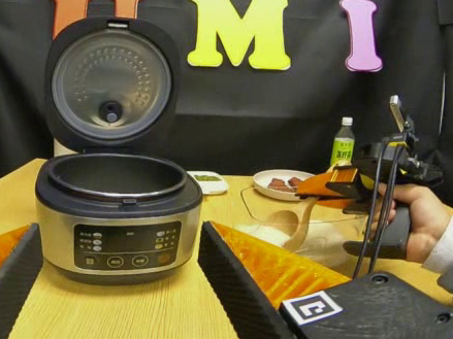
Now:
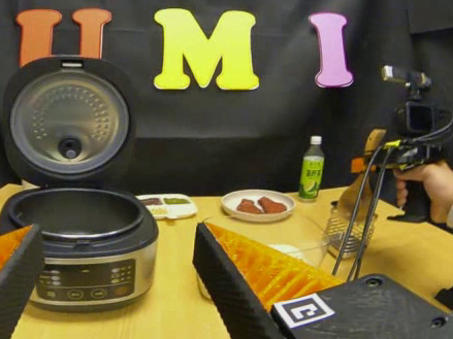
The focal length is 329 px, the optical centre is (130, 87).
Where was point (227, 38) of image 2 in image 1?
[260, 19]
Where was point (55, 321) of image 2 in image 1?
[88, 294]
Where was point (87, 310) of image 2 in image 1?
[123, 282]
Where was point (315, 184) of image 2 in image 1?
[345, 165]
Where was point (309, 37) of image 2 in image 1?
[339, 21]
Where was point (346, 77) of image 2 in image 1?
[375, 62]
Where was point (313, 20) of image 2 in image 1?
[343, 4]
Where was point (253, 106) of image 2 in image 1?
[285, 86]
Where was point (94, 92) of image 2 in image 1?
[138, 54]
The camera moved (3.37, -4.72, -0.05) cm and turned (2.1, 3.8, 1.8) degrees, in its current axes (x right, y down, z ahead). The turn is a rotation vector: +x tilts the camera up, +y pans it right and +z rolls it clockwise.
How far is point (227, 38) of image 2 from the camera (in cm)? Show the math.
Same point in image 1: (260, 19)
Lens distortion: too large to triangulate
Depth ~ 102.6 cm
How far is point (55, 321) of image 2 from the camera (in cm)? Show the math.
Same point in image 1: (88, 294)
Lens distortion: too large to triangulate
Depth ~ 31.7 cm
